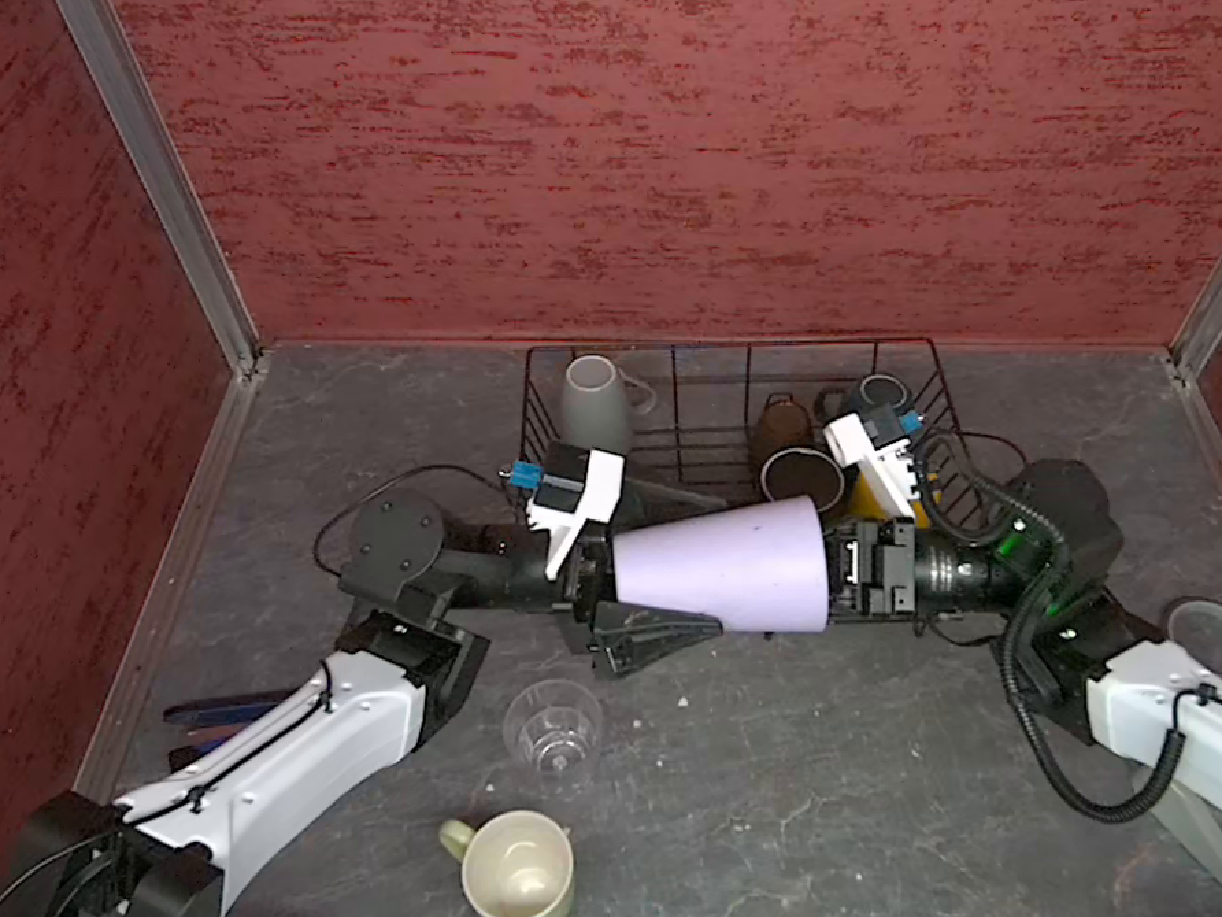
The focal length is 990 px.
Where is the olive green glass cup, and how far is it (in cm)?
(782, 420), 104.0 cm
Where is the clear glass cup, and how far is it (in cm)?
(558, 718), 88.0 cm
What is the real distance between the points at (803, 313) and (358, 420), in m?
0.555
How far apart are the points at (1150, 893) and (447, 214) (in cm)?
96.0
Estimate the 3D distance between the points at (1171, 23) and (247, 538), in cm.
106.6
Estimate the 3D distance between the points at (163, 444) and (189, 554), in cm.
12.7
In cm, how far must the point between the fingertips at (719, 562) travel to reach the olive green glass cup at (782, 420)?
41.7
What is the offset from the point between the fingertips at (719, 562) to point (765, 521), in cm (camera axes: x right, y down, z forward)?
2.8, -2.8, -2.0
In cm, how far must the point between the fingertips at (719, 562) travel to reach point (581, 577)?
9.1
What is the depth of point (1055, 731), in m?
0.926
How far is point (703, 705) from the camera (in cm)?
94.2
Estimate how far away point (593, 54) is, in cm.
96.6
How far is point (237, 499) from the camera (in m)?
1.102
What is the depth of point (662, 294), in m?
1.218
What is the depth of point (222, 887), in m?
0.437
